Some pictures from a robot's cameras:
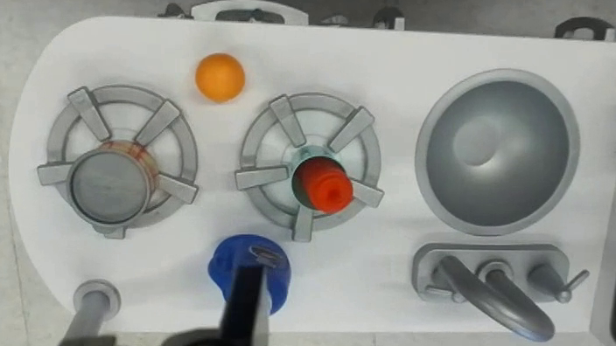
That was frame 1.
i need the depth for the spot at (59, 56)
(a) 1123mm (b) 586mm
b

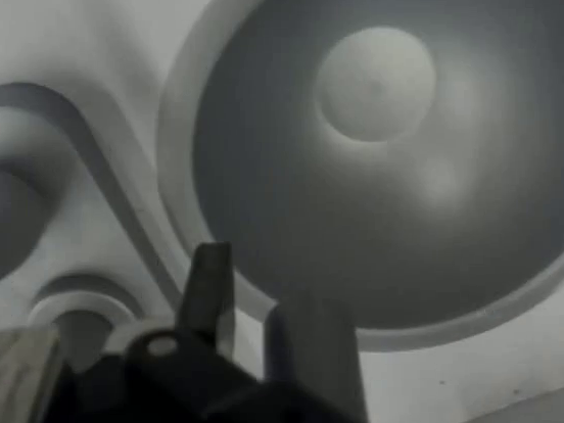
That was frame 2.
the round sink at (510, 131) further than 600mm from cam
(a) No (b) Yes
a

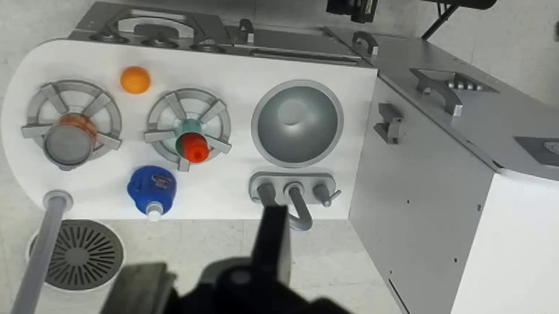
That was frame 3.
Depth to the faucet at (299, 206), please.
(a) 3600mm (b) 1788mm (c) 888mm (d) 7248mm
c

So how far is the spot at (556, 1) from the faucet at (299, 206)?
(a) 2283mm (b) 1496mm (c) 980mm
c

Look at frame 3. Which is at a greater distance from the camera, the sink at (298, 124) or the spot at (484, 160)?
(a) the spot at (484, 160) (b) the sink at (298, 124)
b

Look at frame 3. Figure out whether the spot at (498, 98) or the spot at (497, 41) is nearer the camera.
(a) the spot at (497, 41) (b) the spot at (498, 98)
b

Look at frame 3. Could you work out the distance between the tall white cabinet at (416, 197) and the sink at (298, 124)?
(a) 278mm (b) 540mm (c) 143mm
a

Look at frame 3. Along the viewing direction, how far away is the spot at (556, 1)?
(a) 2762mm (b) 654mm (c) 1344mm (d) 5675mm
c

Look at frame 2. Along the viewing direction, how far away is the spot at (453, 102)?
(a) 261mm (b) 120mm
a

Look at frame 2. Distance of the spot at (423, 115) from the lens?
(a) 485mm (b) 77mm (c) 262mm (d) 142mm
c

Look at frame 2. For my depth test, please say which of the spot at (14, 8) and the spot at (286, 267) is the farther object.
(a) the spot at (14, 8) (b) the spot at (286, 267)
b

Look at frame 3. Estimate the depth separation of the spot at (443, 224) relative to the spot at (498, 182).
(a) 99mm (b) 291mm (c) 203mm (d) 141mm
a

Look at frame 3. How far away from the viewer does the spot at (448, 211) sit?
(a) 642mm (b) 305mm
a

